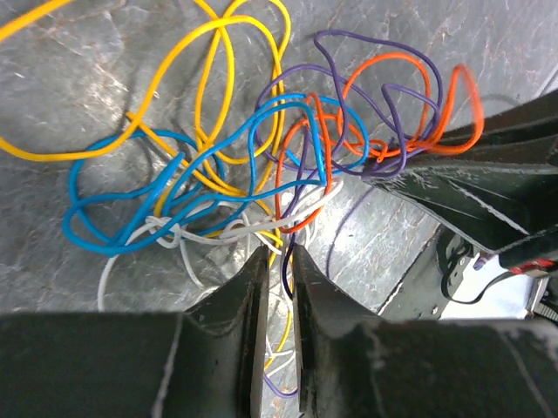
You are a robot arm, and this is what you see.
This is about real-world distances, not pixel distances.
As the crow flies, the spot at column 281, row 232 to the spot at column 116, row 147 is 0.08m.
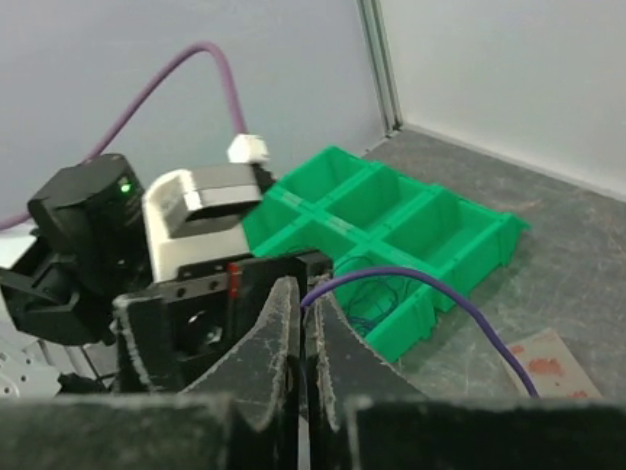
As the crow flies, the spot at column 376, row 312 to the spot at column 309, row 145 is 0.43m.
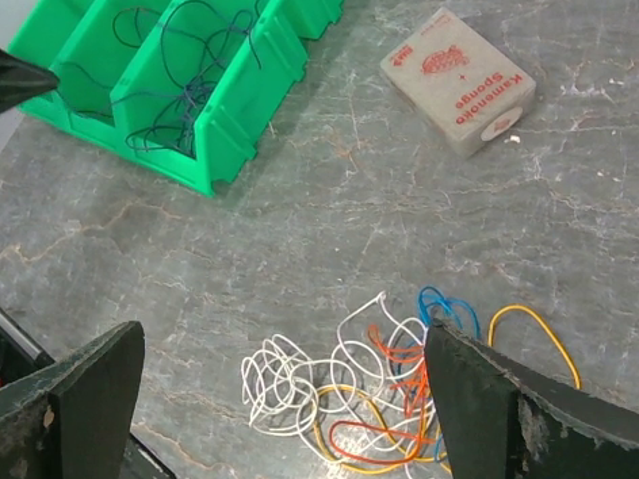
As the crow flies, the spot at column 252, row 407 to the spot at column 429, row 297 is 0.16m.
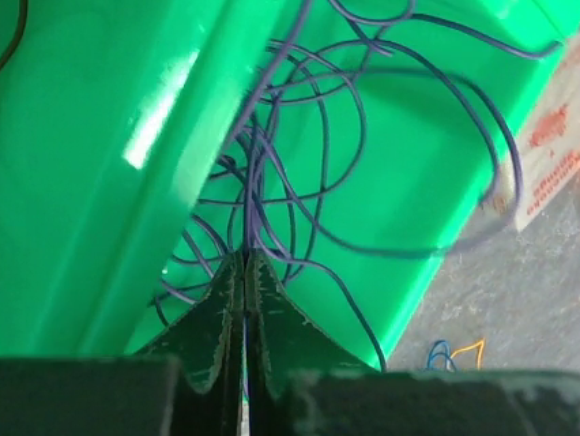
As the crow flies, the spot at column 98, row 64 to the spot at column 42, row 350 is 0.06m.
